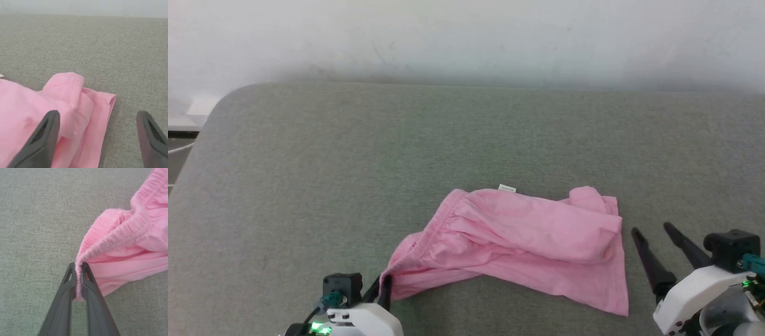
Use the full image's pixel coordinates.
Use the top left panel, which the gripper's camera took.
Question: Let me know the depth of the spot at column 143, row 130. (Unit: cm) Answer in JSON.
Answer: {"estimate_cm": 9.4}

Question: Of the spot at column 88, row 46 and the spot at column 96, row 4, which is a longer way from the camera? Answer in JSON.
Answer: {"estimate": "spot at column 96, row 4"}

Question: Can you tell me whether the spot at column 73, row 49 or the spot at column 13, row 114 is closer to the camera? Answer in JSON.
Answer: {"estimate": "spot at column 13, row 114"}

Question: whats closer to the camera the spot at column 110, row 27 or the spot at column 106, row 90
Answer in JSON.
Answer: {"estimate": "spot at column 106, row 90"}

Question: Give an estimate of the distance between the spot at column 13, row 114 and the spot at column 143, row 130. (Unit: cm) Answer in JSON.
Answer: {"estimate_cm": 12.0}

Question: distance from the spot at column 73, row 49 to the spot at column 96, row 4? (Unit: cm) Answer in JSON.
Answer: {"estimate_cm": 27.4}

